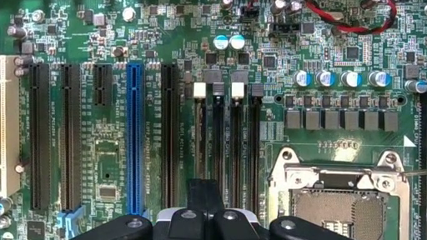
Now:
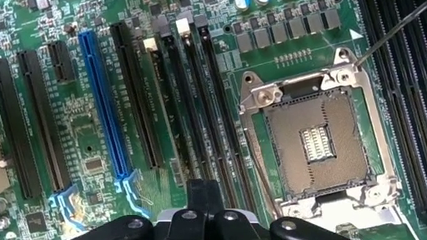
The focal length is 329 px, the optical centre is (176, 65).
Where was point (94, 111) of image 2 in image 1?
[122, 141]
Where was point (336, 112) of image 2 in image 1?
[366, 215]
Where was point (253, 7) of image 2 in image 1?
[311, 85]
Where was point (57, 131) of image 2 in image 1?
[80, 149]
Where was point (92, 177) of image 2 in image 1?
[102, 204]
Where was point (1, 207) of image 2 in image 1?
[6, 207]
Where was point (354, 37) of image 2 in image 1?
[406, 144]
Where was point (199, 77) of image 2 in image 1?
[237, 138]
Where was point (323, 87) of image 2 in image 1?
[359, 186]
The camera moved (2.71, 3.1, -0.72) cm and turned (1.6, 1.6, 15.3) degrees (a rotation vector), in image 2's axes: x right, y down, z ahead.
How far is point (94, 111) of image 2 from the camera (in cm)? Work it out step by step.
Match in image 1: (122, 141)
Lens distortion: small
Corrected for the turn = (122, 141) rotated by (-1.6, -1.6, -15.3) degrees = (136, 164)
Disparity in y = 164 - 111 = 53 px
Pixels from centre = 164 - 65 = 99 px
Depth = (focal length * move down - pixels from centre * move ahead) / disparity = (329 * 3.1 - 99 * (-0.72)) / 53 = (1019.9 - (-71.28)) / 53 = 1091.18 / 53 = 20.6 cm
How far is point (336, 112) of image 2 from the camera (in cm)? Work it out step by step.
Match in image 1: (366, 215)
Lens distortion: small
Corrected for the turn = (366, 215) rotated by (-1.6, -1.6, -15.3) degrees = (390, 169)
Disparity in y = 169 - 112 = 57 px
Pixels from centre = 169 - 65 = 104 px
Depth = (focal length * move down - pixels from centre * move ahead) / disparity = (329 * 3.1 - 104 * (-0.72)) / 57 = (1019.9 - (-74.88)) / 57 = 1094.78 / 57 = 19.2 cm
